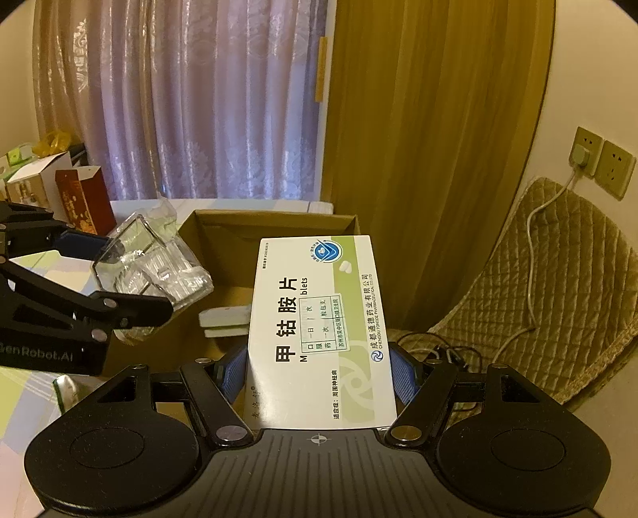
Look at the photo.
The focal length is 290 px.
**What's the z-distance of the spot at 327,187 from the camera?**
About 636 mm

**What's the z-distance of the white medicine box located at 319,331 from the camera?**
About 133 mm

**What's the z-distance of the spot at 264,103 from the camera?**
About 1214 mm

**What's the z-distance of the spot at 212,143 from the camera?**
About 1355 mm

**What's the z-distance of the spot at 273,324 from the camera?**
About 135 mm

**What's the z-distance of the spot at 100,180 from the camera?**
About 461 mm

